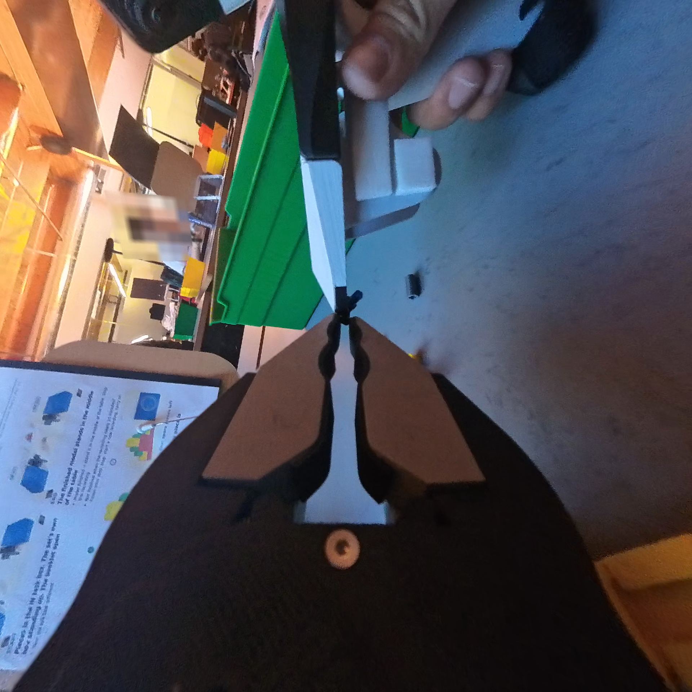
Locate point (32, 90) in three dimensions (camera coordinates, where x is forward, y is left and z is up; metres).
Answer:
(4.158, 4.483, 3.657)

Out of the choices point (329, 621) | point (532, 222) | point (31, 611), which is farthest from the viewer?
point (31, 611)

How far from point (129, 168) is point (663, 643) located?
2011 mm

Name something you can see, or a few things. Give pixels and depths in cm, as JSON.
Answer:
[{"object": "green bin", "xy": [270, 224], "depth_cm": 24.1}, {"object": "instruction sheet", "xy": [74, 468], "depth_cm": 31.8}, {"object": "small black cylinder", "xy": [413, 286], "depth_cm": 19.0}]

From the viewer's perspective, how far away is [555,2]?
0.118 metres

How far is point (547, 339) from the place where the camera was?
0.121m

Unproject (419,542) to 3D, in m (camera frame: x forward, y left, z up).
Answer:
(0.051, -0.013, -0.034)

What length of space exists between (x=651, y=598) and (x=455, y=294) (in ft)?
0.434

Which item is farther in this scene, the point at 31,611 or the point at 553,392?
the point at 31,611

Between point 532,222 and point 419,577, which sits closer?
point 419,577

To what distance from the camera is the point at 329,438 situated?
0.257 ft

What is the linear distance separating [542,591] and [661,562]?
5.5 cm

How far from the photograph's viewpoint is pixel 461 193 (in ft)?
0.575

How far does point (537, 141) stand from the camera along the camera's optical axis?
5.49 inches

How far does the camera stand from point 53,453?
0.320 m

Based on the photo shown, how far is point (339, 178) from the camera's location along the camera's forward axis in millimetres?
113

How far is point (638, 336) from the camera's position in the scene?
9.7cm

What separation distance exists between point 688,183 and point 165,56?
277.81 inches
